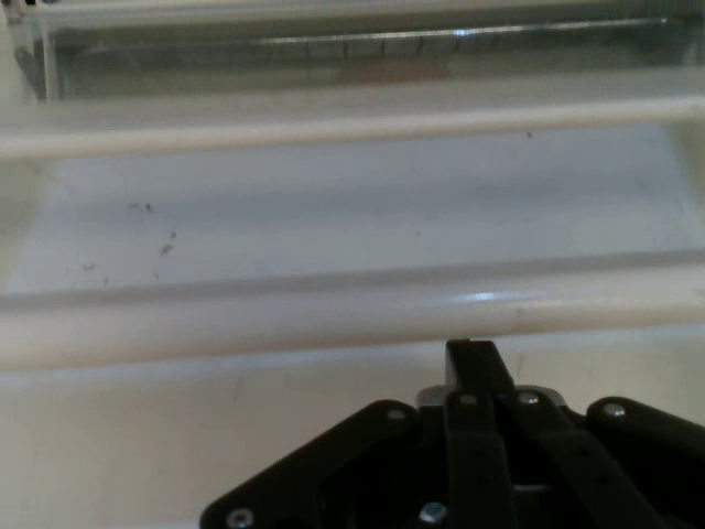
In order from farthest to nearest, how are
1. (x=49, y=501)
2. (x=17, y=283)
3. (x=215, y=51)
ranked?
1. (x=215, y=51)
2. (x=17, y=283)
3. (x=49, y=501)

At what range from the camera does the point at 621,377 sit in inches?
10.85

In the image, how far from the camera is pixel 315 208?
1.105 feet

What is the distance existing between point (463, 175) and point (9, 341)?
0.248 metres

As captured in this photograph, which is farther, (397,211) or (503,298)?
(397,211)

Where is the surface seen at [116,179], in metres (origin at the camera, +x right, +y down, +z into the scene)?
(-0.124, -0.044, 0.351)

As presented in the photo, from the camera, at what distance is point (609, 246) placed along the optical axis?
12.53 inches

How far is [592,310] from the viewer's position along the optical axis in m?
0.158

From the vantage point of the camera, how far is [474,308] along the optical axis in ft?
0.511

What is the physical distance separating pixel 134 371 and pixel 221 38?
0.199 metres

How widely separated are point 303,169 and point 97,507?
0.189m

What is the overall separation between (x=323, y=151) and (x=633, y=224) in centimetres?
16.2

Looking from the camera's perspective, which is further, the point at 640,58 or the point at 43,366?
the point at 640,58

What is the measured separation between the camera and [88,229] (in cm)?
33.1

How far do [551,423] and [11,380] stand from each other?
0.773 ft

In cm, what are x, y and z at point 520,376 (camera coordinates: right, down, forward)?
(6.9, 4.7, 27.6)

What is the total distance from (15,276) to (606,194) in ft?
0.949

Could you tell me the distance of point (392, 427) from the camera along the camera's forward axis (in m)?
0.126

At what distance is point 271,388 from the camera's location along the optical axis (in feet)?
0.902

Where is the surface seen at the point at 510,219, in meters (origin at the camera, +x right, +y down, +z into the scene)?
(0.078, -0.022, 0.330)

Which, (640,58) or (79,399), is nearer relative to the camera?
(79,399)

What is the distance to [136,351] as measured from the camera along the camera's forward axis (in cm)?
15.3

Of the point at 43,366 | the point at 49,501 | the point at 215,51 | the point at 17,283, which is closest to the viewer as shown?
the point at 43,366
